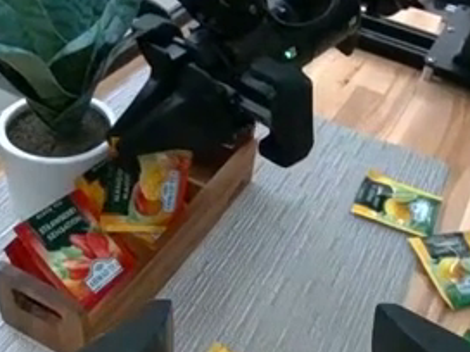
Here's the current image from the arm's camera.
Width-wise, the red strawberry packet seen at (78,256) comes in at 6.8 cm.
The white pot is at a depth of 41.8 cm.
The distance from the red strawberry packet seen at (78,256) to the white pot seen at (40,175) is 8.5 cm.
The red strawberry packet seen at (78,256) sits 37.3 cm from the camera.
